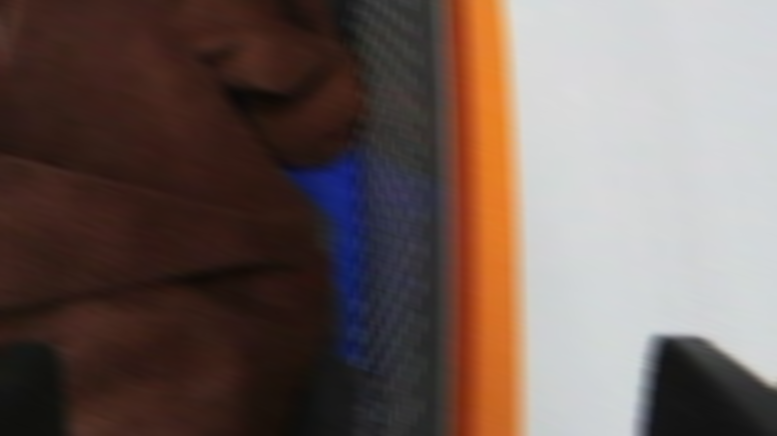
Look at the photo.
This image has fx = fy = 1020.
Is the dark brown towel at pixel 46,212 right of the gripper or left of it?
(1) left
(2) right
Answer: 1
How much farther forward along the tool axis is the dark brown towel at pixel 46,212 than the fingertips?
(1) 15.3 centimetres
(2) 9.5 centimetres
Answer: 1
